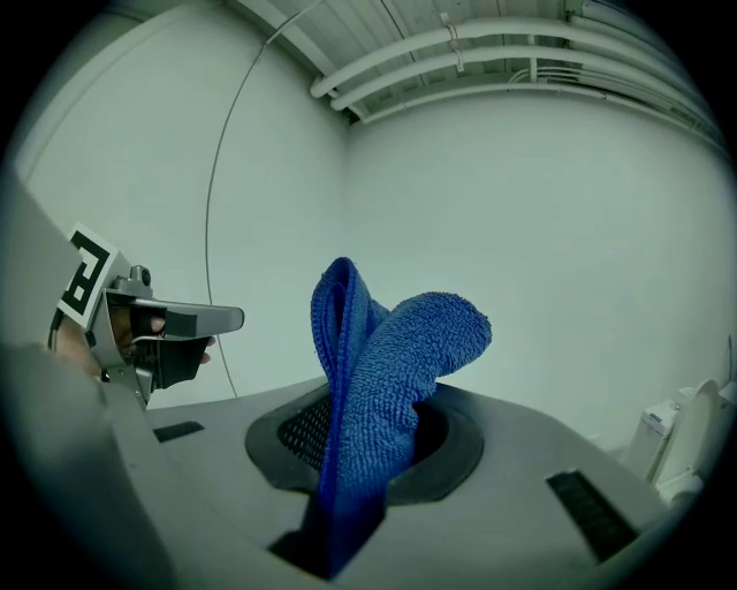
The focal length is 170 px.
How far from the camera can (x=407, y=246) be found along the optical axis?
3.119 ft

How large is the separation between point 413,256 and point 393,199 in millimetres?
398

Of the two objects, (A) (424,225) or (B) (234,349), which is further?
(A) (424,225)

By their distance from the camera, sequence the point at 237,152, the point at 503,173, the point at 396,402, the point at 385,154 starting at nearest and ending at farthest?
the point at 396,402, the point at 237,152, the point at 503,173, the point at 385,154

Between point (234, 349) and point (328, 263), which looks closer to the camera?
point (234, 349)

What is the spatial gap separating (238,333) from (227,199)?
19.56 inches

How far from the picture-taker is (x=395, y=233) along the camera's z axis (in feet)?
3.242

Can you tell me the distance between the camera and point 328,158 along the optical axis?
1034mm

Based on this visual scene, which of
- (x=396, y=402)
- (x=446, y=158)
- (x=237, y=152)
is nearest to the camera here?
(x=396, y=402)

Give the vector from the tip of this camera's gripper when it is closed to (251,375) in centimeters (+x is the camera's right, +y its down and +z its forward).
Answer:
(-44.1, 26.8, 45.2)

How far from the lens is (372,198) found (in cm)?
107.5

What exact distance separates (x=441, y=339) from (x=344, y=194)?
134.7 centimetres

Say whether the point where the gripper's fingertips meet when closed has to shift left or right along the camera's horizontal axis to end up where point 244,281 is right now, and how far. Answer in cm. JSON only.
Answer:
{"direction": "left", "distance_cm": 45.5}

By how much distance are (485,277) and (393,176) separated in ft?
2.739

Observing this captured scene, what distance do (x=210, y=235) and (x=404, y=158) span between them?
117.5cm

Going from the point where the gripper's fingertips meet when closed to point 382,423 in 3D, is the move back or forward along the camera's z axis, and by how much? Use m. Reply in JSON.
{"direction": "back", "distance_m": 0.050}

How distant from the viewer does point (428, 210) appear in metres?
0.902

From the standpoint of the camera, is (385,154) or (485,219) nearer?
(485,219)

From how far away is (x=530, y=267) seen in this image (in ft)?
2.114

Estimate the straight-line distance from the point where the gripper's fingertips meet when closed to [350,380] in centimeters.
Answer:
3.3

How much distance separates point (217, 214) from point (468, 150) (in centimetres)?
131.6

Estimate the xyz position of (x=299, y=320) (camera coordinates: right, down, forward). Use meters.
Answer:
(-0.332, 0.143, 0.807)

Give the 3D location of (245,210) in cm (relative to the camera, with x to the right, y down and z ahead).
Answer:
(-48.4, -32.1, 56.9)

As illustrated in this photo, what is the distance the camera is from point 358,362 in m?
0.081

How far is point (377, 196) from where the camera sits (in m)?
1.060

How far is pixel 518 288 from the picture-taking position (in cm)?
66.9

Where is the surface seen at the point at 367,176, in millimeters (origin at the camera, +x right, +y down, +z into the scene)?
(-4, -811, 1103)
